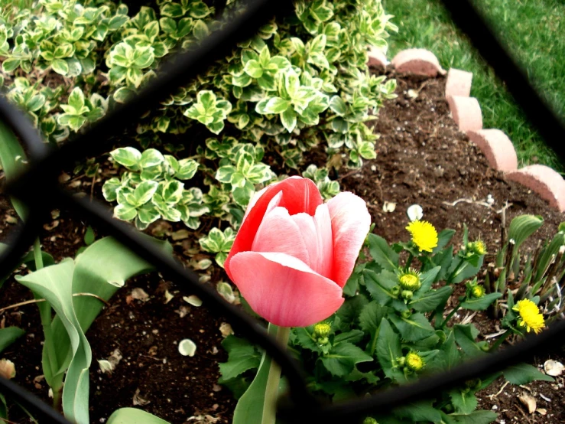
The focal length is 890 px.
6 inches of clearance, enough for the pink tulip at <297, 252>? Yes
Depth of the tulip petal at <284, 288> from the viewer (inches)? 16.5 inches
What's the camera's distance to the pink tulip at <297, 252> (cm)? 42.1 centimeters
